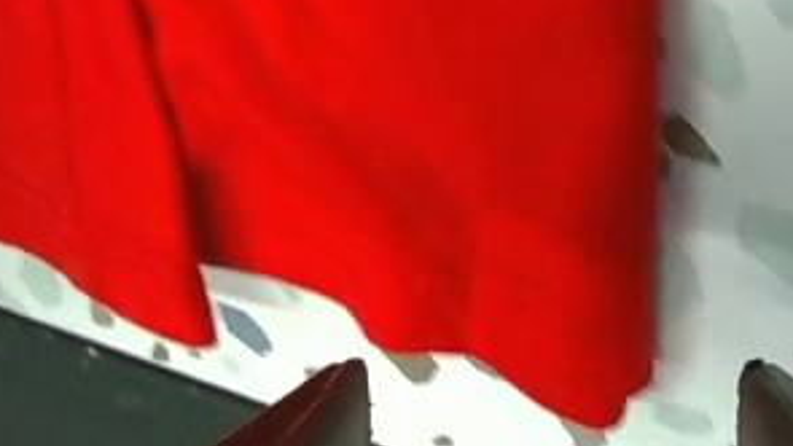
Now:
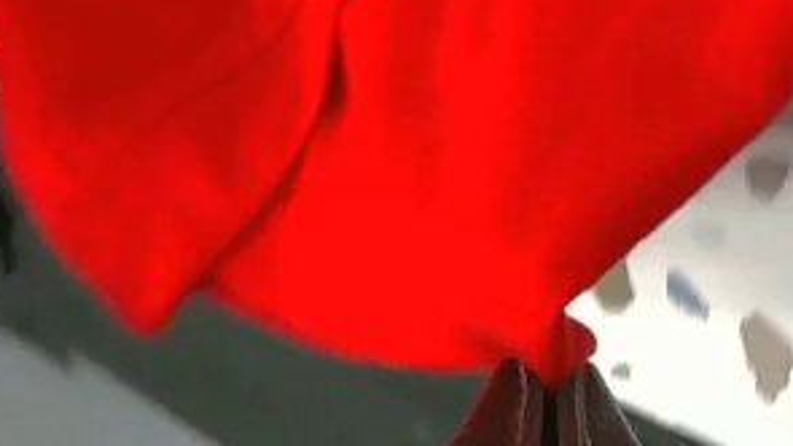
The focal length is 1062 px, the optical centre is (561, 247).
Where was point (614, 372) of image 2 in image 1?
[434, 441]
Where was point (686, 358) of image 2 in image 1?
[502, 422]
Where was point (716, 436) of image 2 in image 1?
out of view
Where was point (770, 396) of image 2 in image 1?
out of view
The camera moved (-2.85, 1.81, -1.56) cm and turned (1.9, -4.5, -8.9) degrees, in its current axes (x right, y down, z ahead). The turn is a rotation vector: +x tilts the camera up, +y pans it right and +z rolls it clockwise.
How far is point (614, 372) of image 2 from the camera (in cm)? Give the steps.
Match in image 1: (434, 441)
Lens distortion: small
With the camera's turn undone = (434, 441) rotated by (-1.9, 4.5, 8.9) degrees = (486, 460)
Disparity in x = 486 - 614 = -128 px
Pixels from centre = 486 - 561 = -75 px
Depth = (focal length × move right - pixels from centre × move ahead) / disparity = (1062 × (-2.85) - (-75) × (-1.56)) / (-128) = (-3026.7 - 117) / (-128) = -3143.7 / (-128) = 24.6 cm
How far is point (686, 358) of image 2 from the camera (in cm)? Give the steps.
Match in image 1: (502, 422)
Lens distortion: small
With the camera's turn undone = (502, 422) rotated by (-1.9, 4.5, 8.9) degrees = (556, 453)
Disparity in x = 556 - 686 = -130 px
Pixels from centre = 556 - 561 = -5 px
Depth = (focal length × move right - pixels from centre × move ahead) / disparity = (1062 × (-2.85) - (-5) × (-1.56)) / (-130) = (-3026.7 - 7.8) / (-130) = -3034.5 / (-130) = 23.3 cm
